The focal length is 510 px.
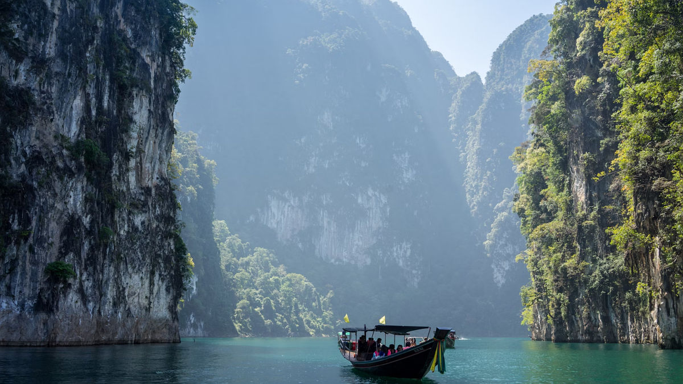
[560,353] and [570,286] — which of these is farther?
[570,286]

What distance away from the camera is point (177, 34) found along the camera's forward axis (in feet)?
171

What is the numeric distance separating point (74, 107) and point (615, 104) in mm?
42593

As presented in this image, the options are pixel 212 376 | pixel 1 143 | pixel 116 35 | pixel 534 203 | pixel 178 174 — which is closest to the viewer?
pixel 212 376

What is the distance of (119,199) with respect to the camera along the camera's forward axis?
4069 cm

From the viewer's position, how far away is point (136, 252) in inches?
1713

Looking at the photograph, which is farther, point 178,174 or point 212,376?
point 178,174

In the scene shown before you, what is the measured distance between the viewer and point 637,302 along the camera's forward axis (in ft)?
121

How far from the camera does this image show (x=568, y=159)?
50.8 meters

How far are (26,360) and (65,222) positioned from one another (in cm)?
1291

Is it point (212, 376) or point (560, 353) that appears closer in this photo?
point (212, 376)

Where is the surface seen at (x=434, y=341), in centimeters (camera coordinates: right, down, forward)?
(388, 624, 2114)

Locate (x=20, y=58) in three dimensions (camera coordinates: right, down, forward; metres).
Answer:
(-19.88, -8.25, 31.44)

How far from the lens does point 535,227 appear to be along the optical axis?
5778 centimetres

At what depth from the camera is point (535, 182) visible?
197 feet

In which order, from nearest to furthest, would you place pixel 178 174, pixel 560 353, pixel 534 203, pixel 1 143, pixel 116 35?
pixel 1 143, pixel 560 353, pixel 116 35, pixel 534 203, pixel 178 174

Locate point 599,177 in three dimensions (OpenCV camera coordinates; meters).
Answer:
(21.22, -1.17, 41.78)

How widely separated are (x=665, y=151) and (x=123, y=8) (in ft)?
141

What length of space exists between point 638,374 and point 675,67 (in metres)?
17.8

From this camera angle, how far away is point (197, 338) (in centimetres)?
7569

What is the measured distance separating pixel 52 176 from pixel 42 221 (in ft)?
10.1

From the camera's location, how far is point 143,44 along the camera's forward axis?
46.1 m

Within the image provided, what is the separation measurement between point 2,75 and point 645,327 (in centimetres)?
4575
